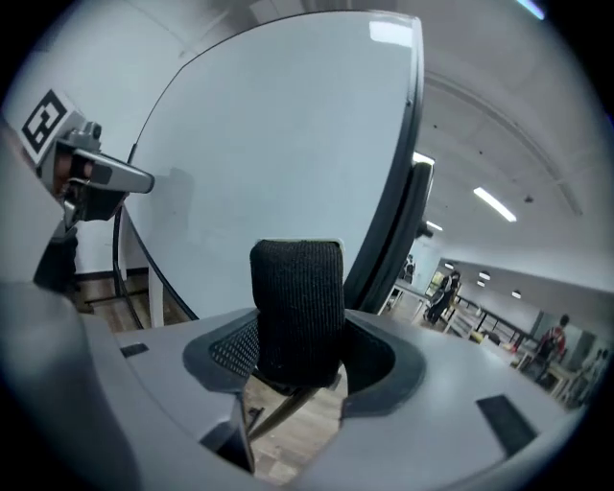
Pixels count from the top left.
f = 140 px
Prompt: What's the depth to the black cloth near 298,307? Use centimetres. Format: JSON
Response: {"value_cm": 8.3}

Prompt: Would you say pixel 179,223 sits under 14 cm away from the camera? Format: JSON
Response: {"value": false}

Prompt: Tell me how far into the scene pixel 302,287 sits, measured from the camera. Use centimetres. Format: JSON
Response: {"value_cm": 8.3}

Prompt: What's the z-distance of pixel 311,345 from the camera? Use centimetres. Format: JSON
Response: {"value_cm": 8.4}

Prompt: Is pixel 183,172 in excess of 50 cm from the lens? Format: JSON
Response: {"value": false}

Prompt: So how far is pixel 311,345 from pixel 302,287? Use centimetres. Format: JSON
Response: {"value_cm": 4.2}

